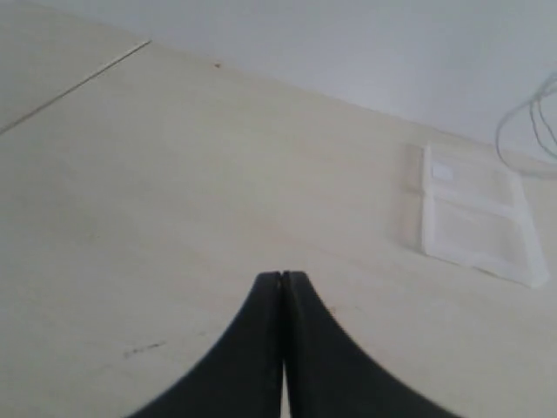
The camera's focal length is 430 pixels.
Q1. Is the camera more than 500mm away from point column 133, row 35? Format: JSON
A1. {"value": true}

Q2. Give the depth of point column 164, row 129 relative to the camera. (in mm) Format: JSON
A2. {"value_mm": 491}

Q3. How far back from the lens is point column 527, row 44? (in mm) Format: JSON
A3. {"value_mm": 489}

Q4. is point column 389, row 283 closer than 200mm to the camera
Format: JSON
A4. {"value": false}

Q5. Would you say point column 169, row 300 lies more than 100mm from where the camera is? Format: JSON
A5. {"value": true}

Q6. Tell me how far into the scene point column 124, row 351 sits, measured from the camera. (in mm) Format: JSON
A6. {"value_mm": 296}

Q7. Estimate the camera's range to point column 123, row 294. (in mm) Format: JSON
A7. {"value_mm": 328}

